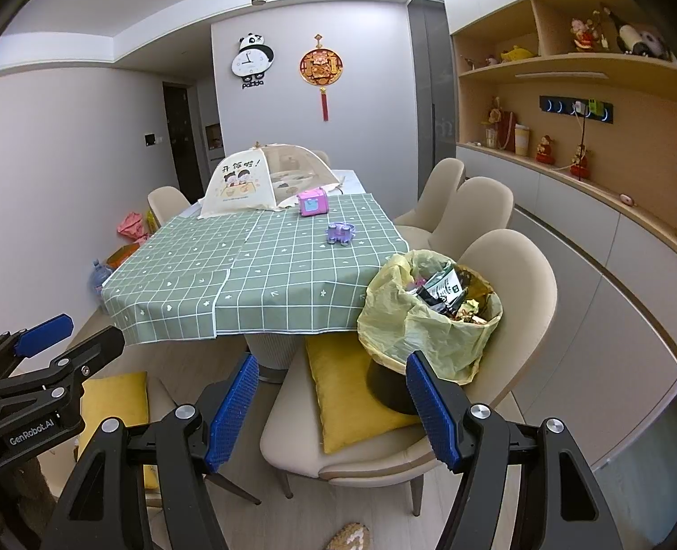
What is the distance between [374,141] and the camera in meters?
2.299

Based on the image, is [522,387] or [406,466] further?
[522,387]

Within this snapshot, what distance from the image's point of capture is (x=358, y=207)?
3.176 feet

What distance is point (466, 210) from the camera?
3.253ft

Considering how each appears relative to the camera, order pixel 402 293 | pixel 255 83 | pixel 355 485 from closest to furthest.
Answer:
pixel 402 293, pixel 355 485, pixel 255 83

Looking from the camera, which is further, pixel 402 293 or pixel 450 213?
pixel 450 213

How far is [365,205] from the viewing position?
0.984 metres

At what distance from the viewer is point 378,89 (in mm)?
2040

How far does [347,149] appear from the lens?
2.335 metres

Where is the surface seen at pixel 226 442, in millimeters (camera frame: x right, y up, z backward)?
(-39, -59, -79)

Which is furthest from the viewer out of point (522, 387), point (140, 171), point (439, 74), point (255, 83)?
point (140, 171)

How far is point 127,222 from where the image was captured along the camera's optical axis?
7.344ft

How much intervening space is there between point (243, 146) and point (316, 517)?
2.723m

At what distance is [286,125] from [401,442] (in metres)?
2.483

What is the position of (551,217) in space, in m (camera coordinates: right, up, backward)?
(0.790, 0.223, -0.786)

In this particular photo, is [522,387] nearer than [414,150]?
Yes

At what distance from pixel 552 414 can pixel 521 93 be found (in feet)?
5.234

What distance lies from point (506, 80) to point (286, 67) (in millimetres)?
1790

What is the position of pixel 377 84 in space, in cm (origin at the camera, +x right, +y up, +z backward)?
(35.0, 168.8, -201.4)

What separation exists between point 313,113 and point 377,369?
2311 mm

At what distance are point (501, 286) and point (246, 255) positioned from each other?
60.1 centimetres

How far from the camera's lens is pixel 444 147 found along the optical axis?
1721mm

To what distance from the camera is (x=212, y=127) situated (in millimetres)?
3856
